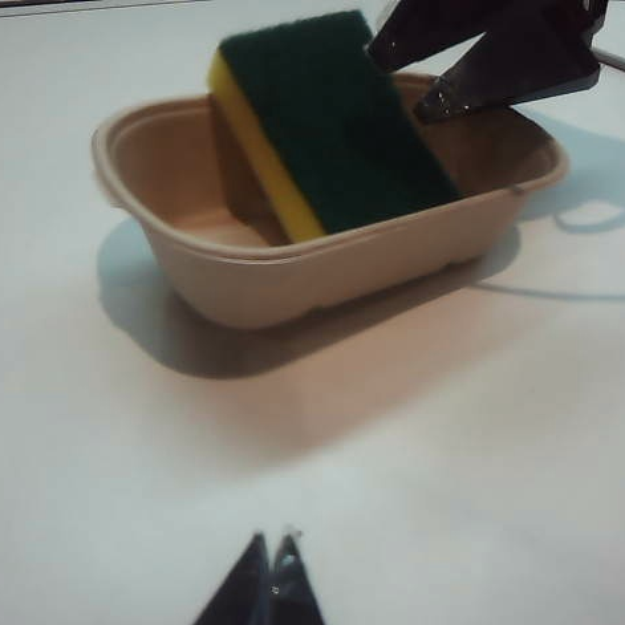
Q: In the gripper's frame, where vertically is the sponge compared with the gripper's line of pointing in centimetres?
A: up by 2.0 centimeters
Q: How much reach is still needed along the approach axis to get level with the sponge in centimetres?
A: 18.2 centimeters
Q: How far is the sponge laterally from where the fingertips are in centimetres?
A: right by 0.9 centimeters
